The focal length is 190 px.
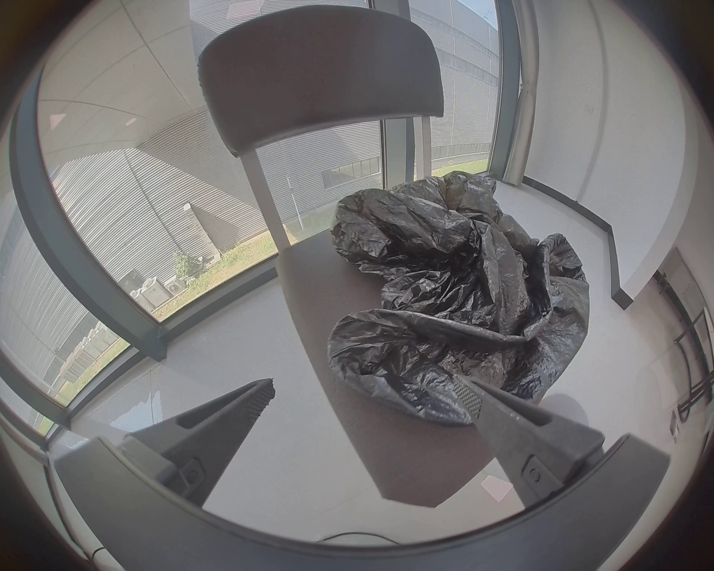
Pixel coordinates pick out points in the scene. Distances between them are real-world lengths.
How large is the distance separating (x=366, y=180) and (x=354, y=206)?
88.1 centimetres

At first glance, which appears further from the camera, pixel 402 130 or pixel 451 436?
pixel 402 130

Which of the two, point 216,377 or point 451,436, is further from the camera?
point 216,377

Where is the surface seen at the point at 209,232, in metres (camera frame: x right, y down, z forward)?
(-0.599, -0.221, 0.646)

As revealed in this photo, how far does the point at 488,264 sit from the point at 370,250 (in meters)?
0.114

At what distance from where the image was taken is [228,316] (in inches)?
28.94

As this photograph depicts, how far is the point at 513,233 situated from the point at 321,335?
230 mm

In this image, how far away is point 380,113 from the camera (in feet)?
0.765

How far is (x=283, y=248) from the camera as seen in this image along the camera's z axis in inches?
12.17

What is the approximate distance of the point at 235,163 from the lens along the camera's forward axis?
0.570m

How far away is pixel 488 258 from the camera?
0.155m

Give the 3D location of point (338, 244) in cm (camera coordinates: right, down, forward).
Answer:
(-2.2, -5.0, 22.5)

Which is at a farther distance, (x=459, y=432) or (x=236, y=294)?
(x=236, y=294)

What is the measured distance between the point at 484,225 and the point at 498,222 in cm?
2.3

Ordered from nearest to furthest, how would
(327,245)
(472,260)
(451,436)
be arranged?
(451,436)
(472,260)
(327,245)

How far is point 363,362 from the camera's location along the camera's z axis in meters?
0.137

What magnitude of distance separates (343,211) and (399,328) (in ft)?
0.452

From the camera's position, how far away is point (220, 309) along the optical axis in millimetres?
756

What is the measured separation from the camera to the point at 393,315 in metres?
0.146

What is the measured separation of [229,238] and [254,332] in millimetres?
410

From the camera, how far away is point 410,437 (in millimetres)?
124

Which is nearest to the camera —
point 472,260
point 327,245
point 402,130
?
point 472,260

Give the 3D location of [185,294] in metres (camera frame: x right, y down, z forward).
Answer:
(-0.772, 0.037, 0.688)
